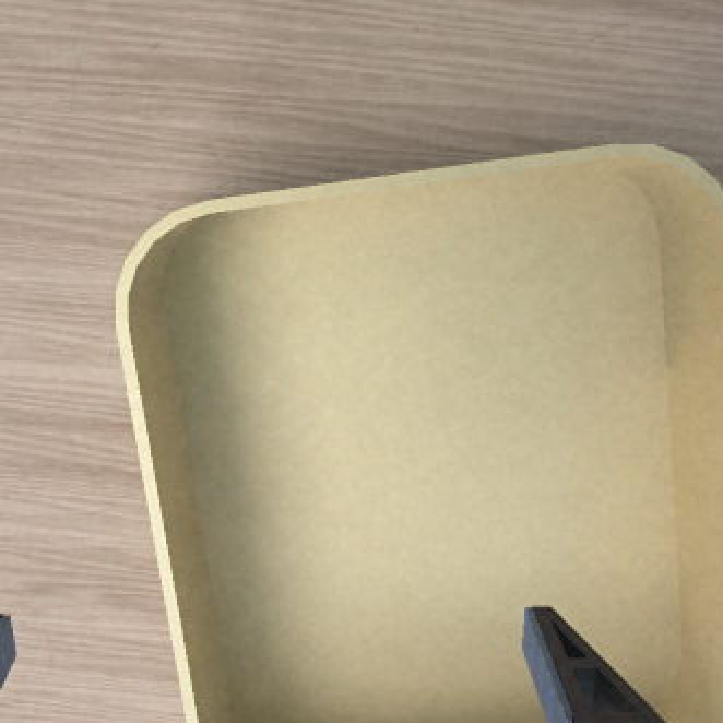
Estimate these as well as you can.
Prompt: how far apart the bin at x=444, y=483 and point x=42, y=503
(in centimeters) Reply in plain English.
Response: The 3D distance between the bin at x=444, y=483 and point x=42, y=503 comes to 14.4 cm.

Prompt: how far apart point x=392, y=437 and point x=132, y=53
(in centimeters) Reply in plain English.
Response: The 3D distance between point x=392, y=437 and point x=132, y=53 comes to 15.4 cm.

Prompt: how far apart point x=595, y=612 and point x=706, y=440
(in centimeters) Reply in plain English.
Response: The 3D distance between point x=595, y=612 and point x=706, y=440 comes to 8.2 cm.

Prompt: how far apart point x=510, y=501 and point x=700, y=378
(in centimeters) Reply in plain English.
Response: The 3D distance between point x=510, y=501 and point x=700, y=378 comes to 7.6 cm.

Prompt: I'd like the distance from the camera to the bin at x=444, y=483. (in centimeters) Reply in plain English.
Response: Looking through the camera, the bin at x=444, y=483 is about 31.1 cm away.

Prompt: If I'm looking through this camera, how far away is point x=595, y=612? (in centimeters) Reply in plain English.
Response: From where the picture was taken, point x=595, y=612 is about 32.3 cm away.

Prompt: How far away does point x=700, y=378 sit from the point where this was shot? (in centimeters) Reply in plain English.
Response: Point x=700, y=378 has a depth from the camera of 27.7 cm.

